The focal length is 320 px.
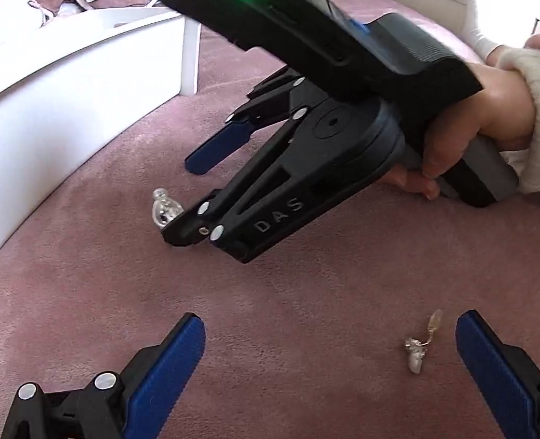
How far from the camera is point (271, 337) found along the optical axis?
13.8 cm

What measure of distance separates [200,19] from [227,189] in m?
0.07

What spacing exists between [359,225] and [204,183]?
10.7cm

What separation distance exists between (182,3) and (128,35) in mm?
178

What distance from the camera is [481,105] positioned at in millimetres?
114

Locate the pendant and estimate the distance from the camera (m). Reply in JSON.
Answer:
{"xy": [165, 209], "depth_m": 0.187}

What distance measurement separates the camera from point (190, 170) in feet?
0.72

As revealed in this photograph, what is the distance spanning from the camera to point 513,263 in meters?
0.15

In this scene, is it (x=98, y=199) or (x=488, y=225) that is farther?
(x=98, y=199)

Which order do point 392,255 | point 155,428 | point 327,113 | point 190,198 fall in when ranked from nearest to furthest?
point 155,428
point 327,113
point 392,255
point 190,198

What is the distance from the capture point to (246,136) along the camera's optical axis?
204 mm

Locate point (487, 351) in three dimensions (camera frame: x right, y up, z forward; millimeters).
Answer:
(63, -40, 73)

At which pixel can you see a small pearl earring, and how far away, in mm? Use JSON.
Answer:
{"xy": [421, 345], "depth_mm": 124}

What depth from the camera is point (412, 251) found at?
0.16m

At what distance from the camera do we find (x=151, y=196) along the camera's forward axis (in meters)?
0.20

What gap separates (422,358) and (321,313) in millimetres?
51

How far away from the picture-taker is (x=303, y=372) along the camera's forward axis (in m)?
0.12

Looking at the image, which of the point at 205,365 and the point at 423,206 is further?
the point at 423,206

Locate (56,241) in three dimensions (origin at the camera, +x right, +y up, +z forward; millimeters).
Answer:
(-140, -12, 171)
